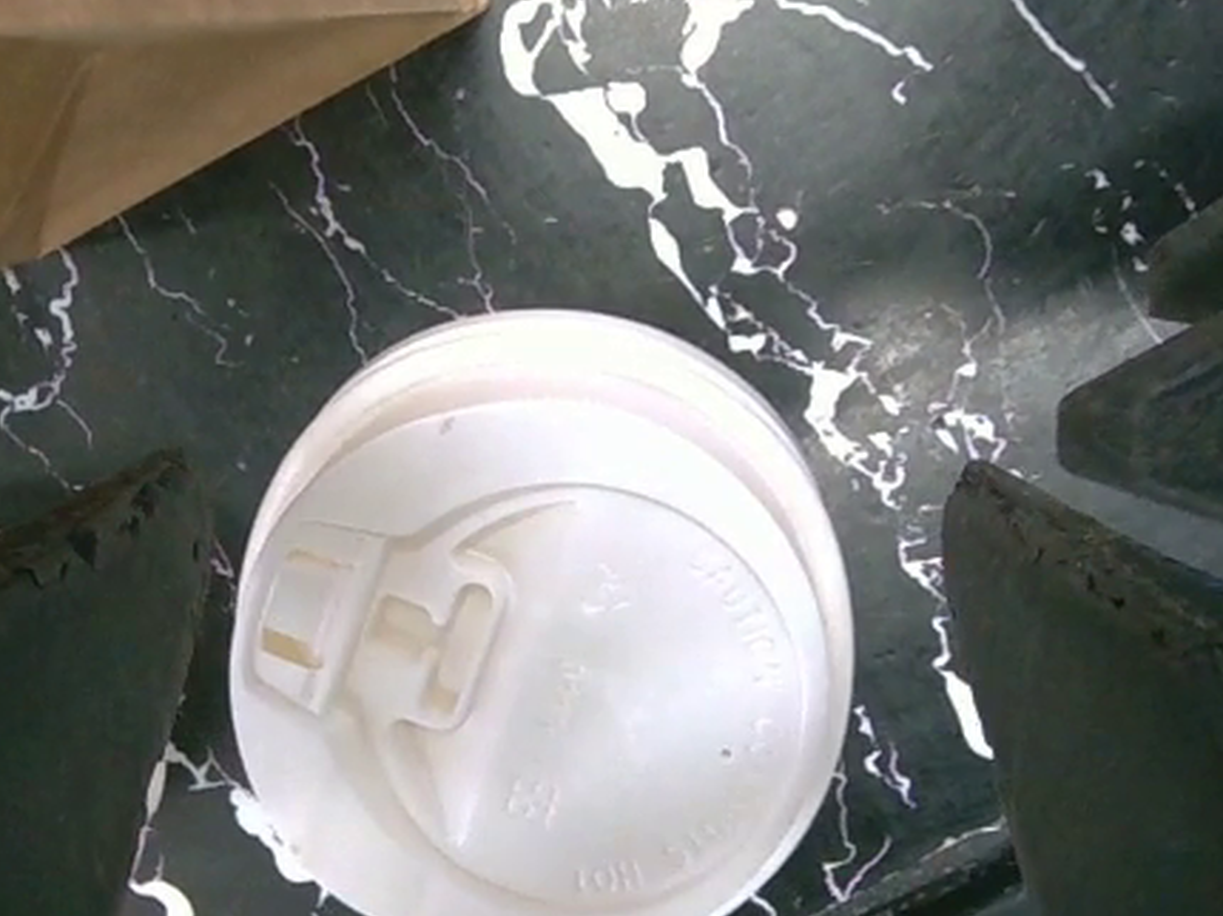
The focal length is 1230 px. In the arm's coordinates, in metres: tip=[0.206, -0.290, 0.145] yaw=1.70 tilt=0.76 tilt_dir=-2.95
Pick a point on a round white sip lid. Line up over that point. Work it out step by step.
Round white sip lid: at (541, 644)
Spot straight below the gripper: (575, 474)
Error right in the picture ≈ -0.004 m
Error up in the picture ≈ -0.023 m
Picture right, in the arm's axes = (cos(yaw), sin(yaw)) = (cos(1.70), sin(1.70)) = (-0.129, 0.992)
Picture up, in the arm's axes = (-sin(yaw), cos(yaw)) = (-0.992, -0.129)
Move = error right × picture right + error up × picture up = -0.004 × (-0.129, 0.992) + (-0.023) × (-0.992, -0.129) = (0.023, -0.001) m
Goal = tip + move = (0.206, -0.290) + (0.023, -0.001) = (0.229, -0.291) m
Distance to move = √(0.023² + (-0.001)²) = 0.023 m
Lined up already (within 0.02 m)? 0.023 ≥ 0.02, so no
